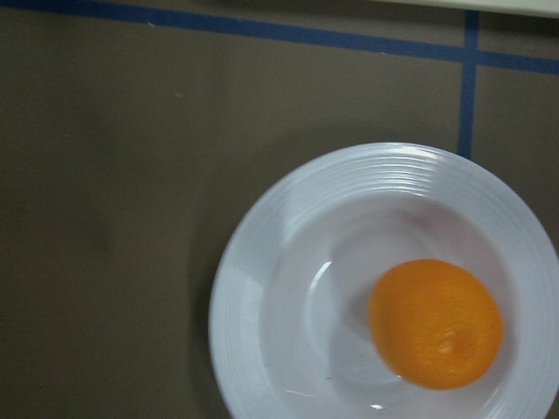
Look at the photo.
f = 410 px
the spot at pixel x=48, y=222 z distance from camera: 25.5 cm
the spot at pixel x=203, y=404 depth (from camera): 26.4 cm
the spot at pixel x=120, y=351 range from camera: 26.1 cm
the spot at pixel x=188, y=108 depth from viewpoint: 25.9 cm
